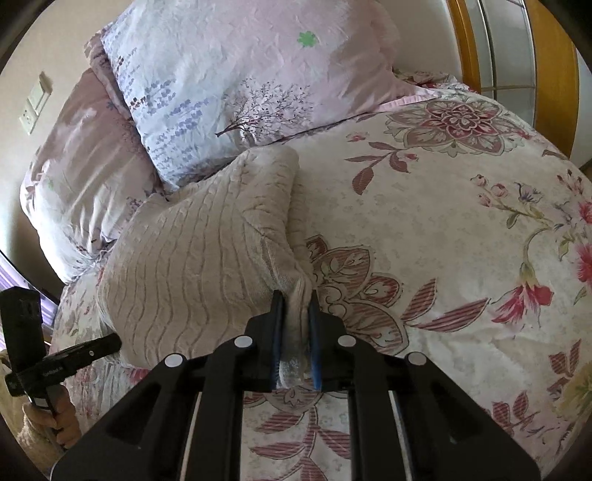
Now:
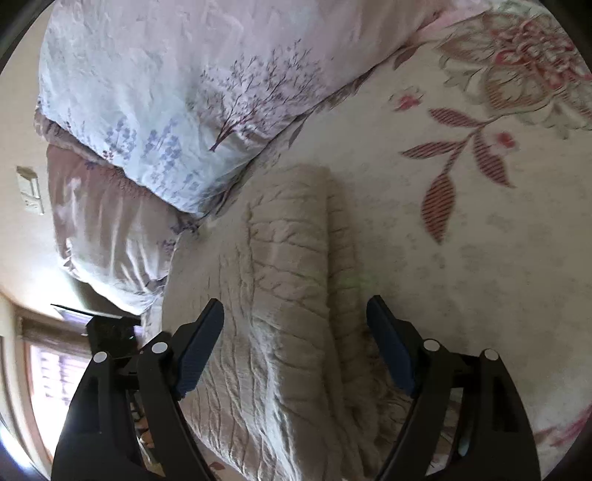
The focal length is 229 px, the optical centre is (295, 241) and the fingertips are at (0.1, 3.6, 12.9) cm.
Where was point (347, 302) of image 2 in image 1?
[296, 223]
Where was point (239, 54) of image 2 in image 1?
[272, 79]
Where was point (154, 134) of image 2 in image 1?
[187, 102]
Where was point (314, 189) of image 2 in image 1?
[289, 164]
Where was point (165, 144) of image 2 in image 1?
[189, 114]
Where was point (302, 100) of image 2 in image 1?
[292, 124]
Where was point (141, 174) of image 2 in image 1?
[151, 131]
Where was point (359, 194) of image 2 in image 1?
[314, 177]
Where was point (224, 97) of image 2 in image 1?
[247, 101]
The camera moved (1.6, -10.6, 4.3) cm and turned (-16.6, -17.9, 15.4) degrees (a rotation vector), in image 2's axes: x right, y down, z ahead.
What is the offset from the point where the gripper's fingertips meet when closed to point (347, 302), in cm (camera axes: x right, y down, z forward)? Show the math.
Same point in image 1: (296, 223)
Lens distortion: small
With the camera's turn undone = (296, 223) rotated by (16.6, 17.9, -15.4) degrees = (357, 140)
Disparity in y = 140 - 302 = -162 px
Pixels from centre = 140 - 241 = -101 px
Depth = (focal length * move down - pixels from centre * move ahead) / disparity = (229 * (-10.6) - (-101) * 4.3) / (-162) = (-2427.4 - (-434.3)) / (-162) = -1993.1 / (-162) = 12.3 cm
Right of the camera ≈ 2.9 cm
Down from the camera ≈ 3.5 cm
Offset = (right, down, depth) - fingertips = (2.9, 3.5, 12.3) - (0.1, 3.6, 12.9) = (2.8, -0.1, -0.6) cm
Would closing now pinch that exact spot? maybe
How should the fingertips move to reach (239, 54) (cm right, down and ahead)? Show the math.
Same point in image 1: (272, 79)
Lens distortion: too large to triangulate
Estimated depth ≈ 12.2 cm
Right of the camera ≈ -4.1 cm
Down from the camera ≈ -13.7 cm
Offset = (right, down, depth) - fingertips = (-4.1, -13.7, 12.2) - (0.1, 3.6, 12.9) = (-4.2, -17.3, -0.7) cm
Would closing now pinch that exact spot? no
